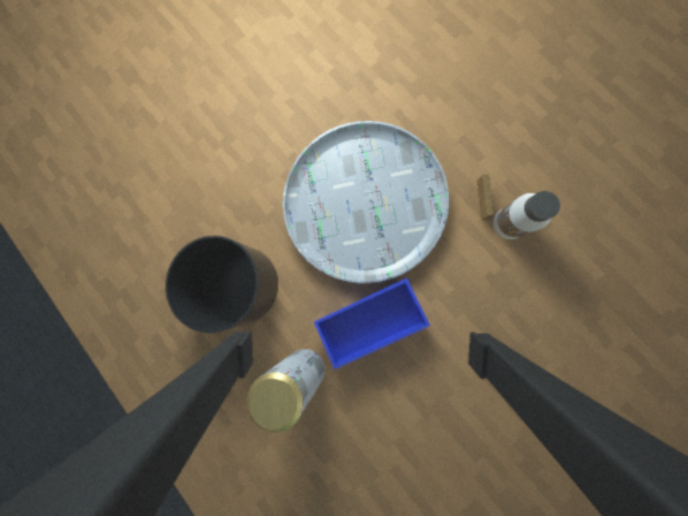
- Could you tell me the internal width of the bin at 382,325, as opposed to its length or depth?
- 54 mm
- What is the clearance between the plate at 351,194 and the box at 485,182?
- 42 mm
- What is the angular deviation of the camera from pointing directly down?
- 9°
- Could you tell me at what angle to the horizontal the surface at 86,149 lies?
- 0°
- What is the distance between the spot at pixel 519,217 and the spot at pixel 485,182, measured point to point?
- 72 mm
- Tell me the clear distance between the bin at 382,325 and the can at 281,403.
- 16 mm
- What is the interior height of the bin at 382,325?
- 32 mm
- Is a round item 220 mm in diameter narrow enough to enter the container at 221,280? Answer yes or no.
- No
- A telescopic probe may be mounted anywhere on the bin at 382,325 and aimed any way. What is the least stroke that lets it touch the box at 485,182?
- 127 mm
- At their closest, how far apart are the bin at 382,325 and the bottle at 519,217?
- 134 mm
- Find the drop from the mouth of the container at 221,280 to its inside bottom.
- 73 mm
